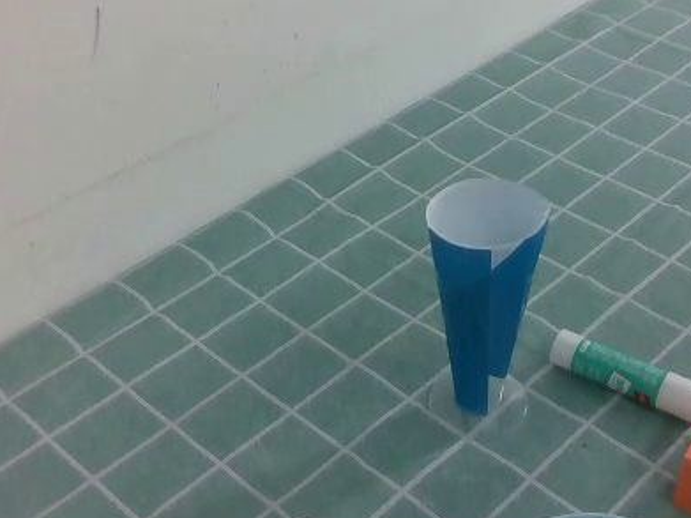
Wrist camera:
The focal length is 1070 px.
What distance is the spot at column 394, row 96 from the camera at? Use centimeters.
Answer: Close to 81.8 cm.
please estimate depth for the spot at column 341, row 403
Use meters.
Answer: The camera is 0.584 m from the spot at column 341, row 403.
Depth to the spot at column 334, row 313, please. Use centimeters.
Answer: Maybe 64.6 cm.
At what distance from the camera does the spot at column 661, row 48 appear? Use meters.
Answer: The camera is 0.899 m from the spot at column 661, row 48.
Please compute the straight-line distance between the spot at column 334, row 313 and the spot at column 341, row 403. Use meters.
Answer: I get 0.077 m.
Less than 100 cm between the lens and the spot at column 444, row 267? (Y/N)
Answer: Y
